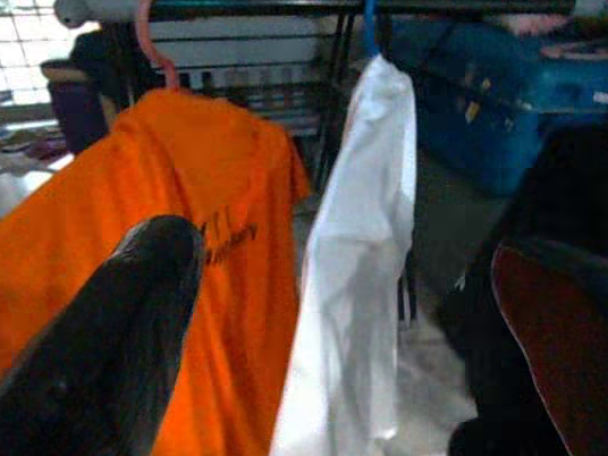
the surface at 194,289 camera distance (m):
0.094
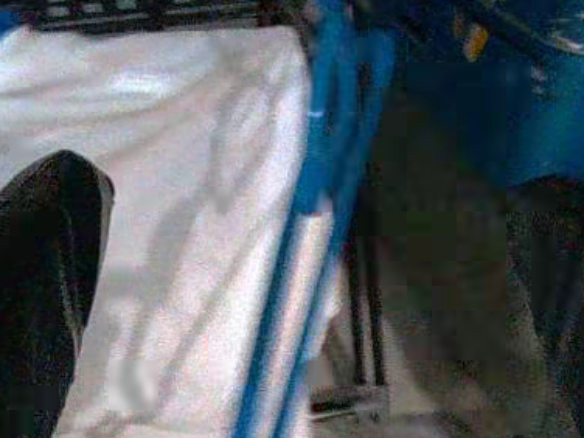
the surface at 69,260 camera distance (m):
0.084
